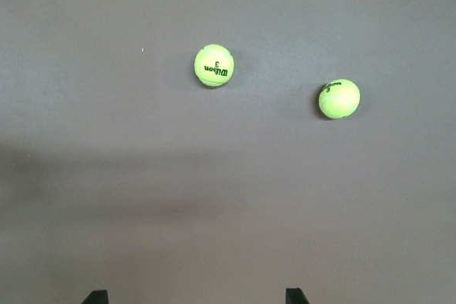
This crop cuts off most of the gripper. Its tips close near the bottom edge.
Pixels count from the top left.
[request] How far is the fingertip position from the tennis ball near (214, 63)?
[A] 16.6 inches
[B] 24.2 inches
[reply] A
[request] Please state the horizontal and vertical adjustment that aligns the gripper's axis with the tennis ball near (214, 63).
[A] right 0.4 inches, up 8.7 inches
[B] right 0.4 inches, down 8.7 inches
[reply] A
